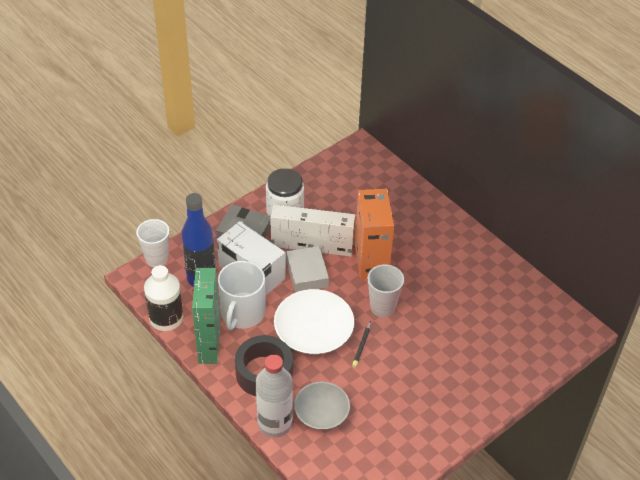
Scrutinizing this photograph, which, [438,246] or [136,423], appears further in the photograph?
[136,423]

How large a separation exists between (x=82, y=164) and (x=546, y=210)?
5.915ft

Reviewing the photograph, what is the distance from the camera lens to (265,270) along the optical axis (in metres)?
2.11

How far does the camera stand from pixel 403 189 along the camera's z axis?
237.0 cm

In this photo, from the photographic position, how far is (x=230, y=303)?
6.713ft

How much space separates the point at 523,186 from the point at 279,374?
0.64 m

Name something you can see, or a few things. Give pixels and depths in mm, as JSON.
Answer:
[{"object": "box", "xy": [206, 315], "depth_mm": 1941}, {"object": "mug", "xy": [242, 284], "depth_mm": 2147}]

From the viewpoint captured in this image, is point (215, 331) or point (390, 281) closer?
point (215, 331)

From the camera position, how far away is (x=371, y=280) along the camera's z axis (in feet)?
6.93

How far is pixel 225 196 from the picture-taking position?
11.038 feet

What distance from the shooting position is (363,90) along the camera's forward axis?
2.41 metres

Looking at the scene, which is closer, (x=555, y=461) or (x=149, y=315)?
(x=149, y=315)

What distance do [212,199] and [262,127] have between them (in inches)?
14.12

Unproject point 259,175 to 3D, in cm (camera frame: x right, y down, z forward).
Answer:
(-19.2, -20.4, 342.7)

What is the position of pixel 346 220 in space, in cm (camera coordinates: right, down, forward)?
(5.3, -3.9, 218.2)

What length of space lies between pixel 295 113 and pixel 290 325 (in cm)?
162.1

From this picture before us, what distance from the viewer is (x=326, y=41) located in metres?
3.88

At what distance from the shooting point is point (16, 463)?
1.98 m
